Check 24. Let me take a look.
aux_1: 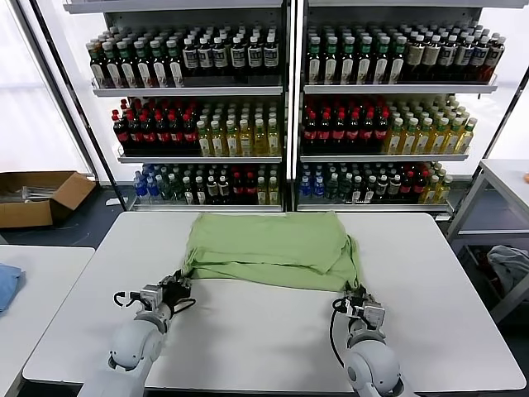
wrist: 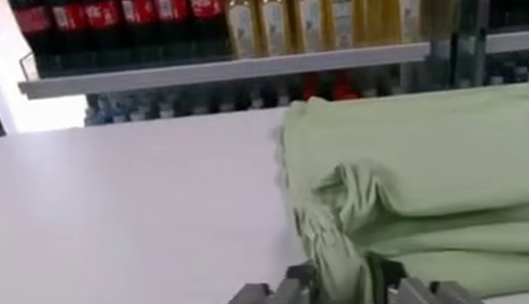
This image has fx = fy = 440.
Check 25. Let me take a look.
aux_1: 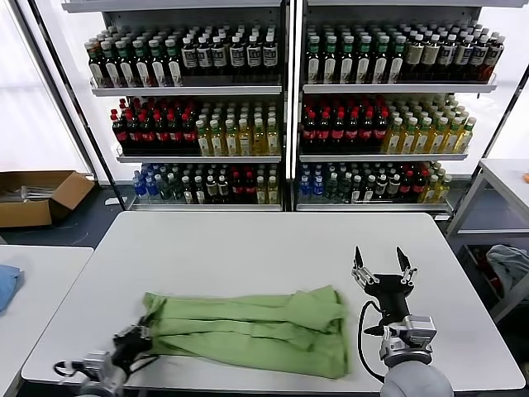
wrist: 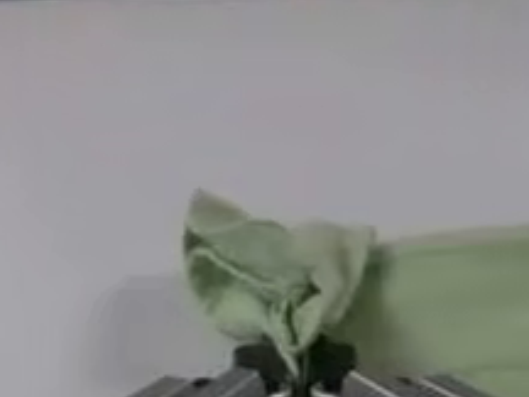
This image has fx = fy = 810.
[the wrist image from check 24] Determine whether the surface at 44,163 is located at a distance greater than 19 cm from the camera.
Yes.
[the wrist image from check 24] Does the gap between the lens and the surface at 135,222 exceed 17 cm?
Yes.
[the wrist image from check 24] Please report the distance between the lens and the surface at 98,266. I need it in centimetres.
27.7
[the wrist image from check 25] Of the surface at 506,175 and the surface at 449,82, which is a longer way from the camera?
surface at 449,82
